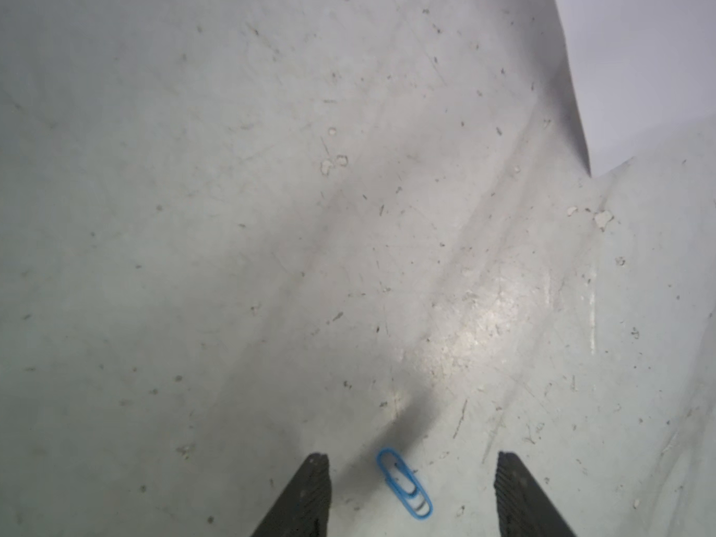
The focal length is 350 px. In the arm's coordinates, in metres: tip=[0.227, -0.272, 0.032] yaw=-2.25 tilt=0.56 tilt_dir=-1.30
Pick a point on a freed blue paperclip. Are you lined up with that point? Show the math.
Freed blue paperclip: at (404, 483)
Spot straight below the gripper: (386, 439)
Gap right in the picture: about 0.006 m
Gap up in the picture: about -0.016 m
Picture right, in the arm's axes = (cos(yaw), sin(yaw)) = (cos(-2.25), sin(-2.25)) = (-0.628, -0.778)
Picture up, in the arm's axes = (-sin(yaw), cos(yaw)) = (0.778, -0.628)
Move = gap right * picture right + gap up * picture up = 0.006 * (-0.628, -0.778) + (-0.016) * (0.778, -0.628) = (-0.016, 0.005) m
Goal = tip + move = (0.227, -0.272) + (-0.016, 0.005) = (0.211, -0.267) m
Length of the move = sqrt((-0.016)^2 + 0.005^2) = 0.017 m
Lined up (within 0.02 m)? 0.017 < 0.02, so yes
